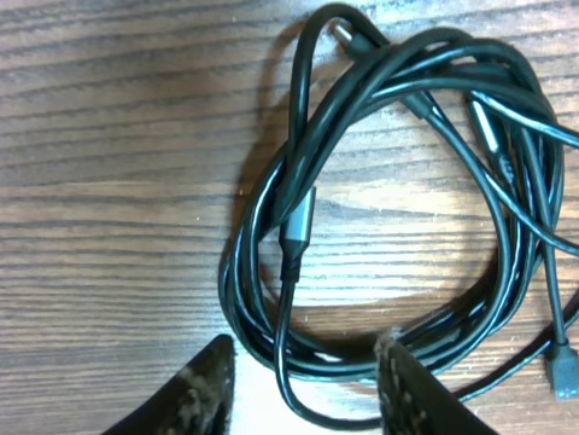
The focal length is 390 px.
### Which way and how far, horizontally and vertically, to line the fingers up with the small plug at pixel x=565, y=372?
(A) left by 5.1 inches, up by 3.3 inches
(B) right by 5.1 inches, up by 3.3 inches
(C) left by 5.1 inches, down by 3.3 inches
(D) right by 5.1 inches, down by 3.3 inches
D

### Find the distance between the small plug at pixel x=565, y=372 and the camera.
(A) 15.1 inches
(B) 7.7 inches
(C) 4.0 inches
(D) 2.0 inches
B

